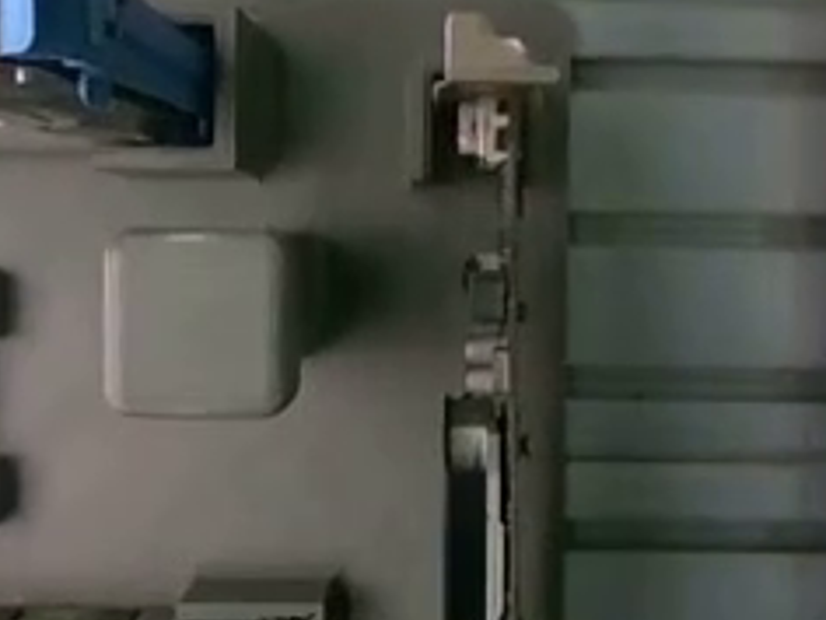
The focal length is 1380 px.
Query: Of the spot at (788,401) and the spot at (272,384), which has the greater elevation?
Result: spot at (272,384)
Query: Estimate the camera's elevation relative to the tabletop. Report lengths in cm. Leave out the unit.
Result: 36
